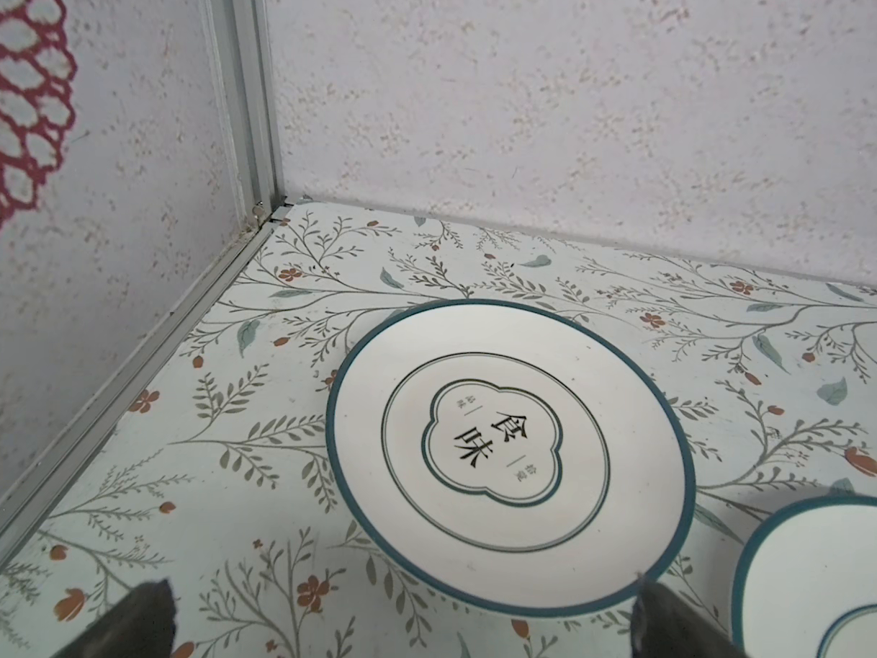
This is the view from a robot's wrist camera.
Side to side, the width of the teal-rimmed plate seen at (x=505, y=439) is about 17 cm.
